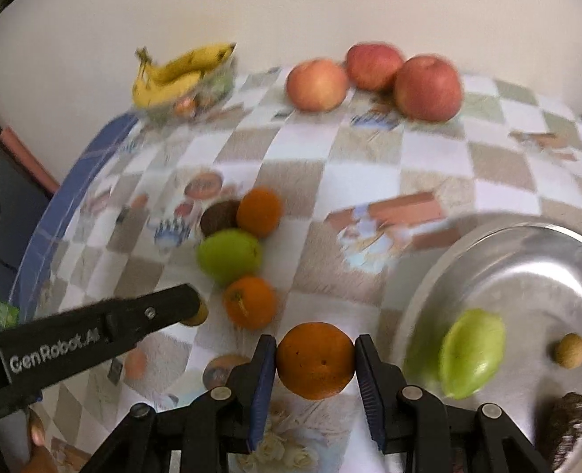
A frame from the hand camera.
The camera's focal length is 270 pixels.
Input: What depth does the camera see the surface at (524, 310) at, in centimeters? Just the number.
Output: 13.4
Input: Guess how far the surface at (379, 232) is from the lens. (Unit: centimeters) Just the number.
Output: 19.6
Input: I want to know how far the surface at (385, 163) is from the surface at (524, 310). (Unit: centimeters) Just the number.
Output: 16.5
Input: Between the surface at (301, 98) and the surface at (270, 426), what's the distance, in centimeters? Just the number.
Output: 31.1
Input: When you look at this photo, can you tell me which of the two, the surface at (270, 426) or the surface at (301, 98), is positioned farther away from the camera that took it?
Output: surface at (301, 98)
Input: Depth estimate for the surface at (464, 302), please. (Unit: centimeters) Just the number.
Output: 14.7
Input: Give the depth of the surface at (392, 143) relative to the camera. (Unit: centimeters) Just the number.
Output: 23.7
